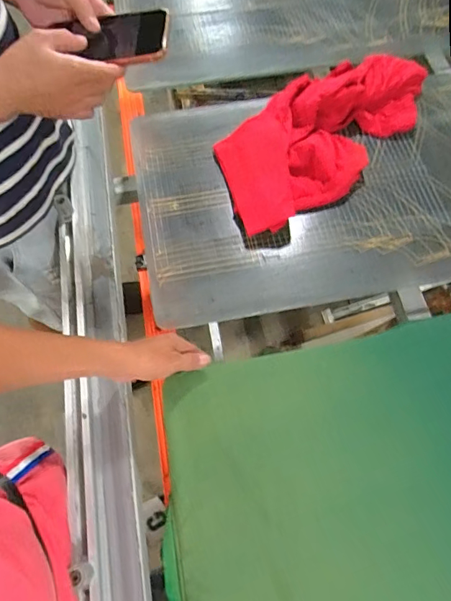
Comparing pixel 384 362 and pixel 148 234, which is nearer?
pixel 384 362

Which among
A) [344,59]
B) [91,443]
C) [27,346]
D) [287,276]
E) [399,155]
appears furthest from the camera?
[344,59]

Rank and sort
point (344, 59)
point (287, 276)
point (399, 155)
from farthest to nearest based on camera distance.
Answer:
point (344, 59) → point (399, 155) → point (287, 276)

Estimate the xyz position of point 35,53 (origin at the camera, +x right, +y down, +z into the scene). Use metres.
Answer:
(-0.197, -0.255, 0.439)

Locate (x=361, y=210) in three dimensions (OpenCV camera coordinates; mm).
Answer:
(232, -153, 725)

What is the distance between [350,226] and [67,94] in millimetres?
464

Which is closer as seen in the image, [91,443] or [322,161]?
[91,443]

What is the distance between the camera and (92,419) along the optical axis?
56.8 cm

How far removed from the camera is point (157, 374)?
0.544 meters

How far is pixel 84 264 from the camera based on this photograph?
67.0 cm

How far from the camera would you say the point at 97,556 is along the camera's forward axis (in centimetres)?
50.1

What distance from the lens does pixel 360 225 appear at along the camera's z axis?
714 millimetres

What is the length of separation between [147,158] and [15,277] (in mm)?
310

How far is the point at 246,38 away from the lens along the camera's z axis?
909mm

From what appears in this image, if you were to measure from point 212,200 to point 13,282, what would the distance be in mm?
370

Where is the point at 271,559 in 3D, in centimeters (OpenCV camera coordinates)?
(5.6, 32.1, 52.5)

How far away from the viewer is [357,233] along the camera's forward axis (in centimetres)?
70.7

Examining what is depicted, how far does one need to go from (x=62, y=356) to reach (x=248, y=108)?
0.576m

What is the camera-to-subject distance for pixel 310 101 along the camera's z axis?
73.3 centimetres

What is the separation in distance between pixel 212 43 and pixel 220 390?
2.462 feet

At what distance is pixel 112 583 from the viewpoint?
0.498m

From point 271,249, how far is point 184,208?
166mm

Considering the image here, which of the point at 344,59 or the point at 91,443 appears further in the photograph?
the point at 344,59
